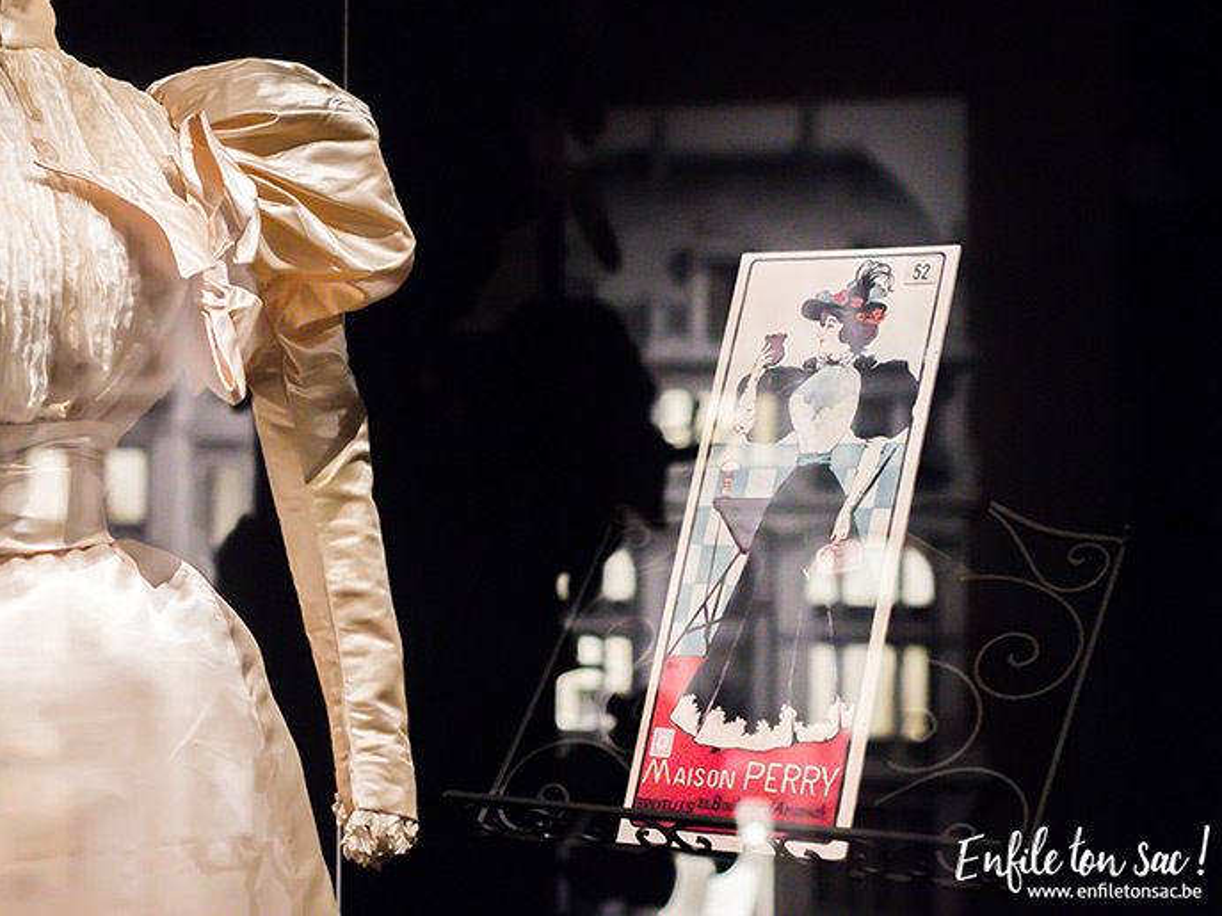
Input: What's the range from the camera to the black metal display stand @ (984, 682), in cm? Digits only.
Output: 198.2
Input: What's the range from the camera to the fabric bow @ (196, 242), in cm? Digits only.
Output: 180.2
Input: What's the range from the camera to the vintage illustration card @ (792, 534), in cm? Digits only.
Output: 203.0
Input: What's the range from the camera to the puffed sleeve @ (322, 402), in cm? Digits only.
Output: 193.2
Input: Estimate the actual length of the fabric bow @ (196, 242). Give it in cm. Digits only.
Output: 19.9
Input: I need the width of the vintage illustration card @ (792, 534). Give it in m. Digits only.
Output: 0.177
